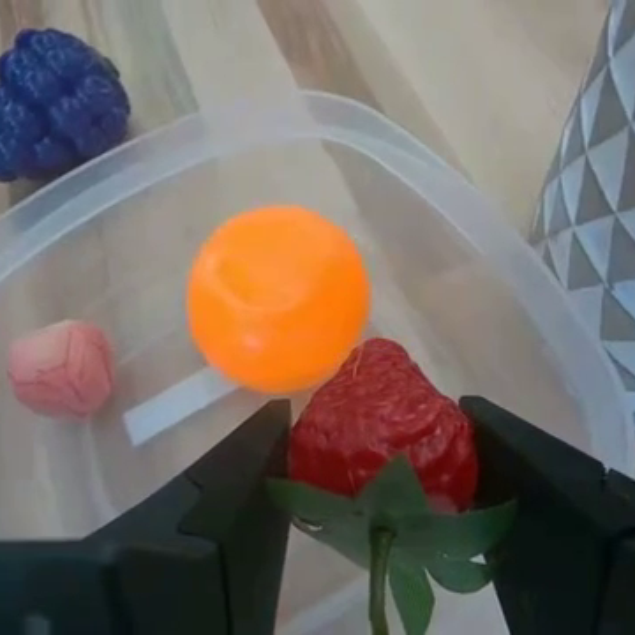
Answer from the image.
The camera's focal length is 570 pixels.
If only the purple berry can be moved, which way, left or right, should it go in the camera image to line up with the gripper?
[A] right [B] left
[A] right
Cropping in from just one edge, from which edge, bottom or top, would the purple berry survive longer than the red strawberry at x=383, y=429?
[A] top [B] bottom
[B] bottom
If I drag the purple berry straight away from the red strawberry at x=383, y=429, which way does it move in the image, left or right?
[A] left [B] right
[A] left
Under the rule 'ignore the purple berry unless it is the farther of it and the red strawberry at x=383, y=429 from the lens', is the purple berry ignored?
[A] no [B] yes
[A] no
A crop window is centered on the orange ball. To re-center it on the red strawberry at x=383, y=429, which way should it slide, left or right?
[A] right [B] left
[A] right
